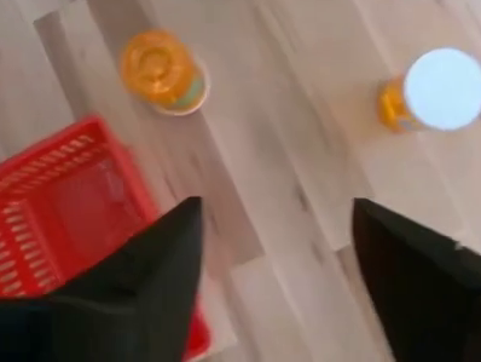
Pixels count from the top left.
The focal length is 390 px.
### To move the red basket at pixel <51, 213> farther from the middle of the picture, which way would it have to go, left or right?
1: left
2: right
1

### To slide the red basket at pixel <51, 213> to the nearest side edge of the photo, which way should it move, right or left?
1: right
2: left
2

